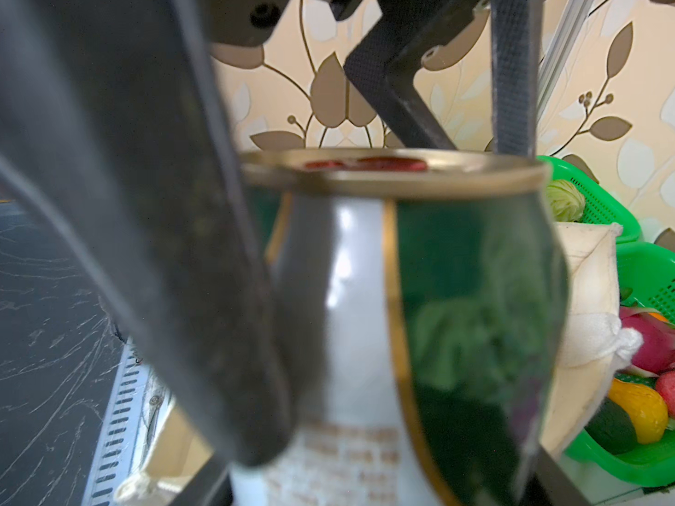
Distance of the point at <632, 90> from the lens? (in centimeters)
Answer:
49.7
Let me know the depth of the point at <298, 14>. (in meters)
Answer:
0.533
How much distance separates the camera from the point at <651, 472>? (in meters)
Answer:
0.271
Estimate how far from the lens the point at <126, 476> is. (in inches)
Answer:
14.8
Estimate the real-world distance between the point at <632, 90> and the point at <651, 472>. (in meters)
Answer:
0.583
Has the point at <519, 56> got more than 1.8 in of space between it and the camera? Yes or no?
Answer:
Yes
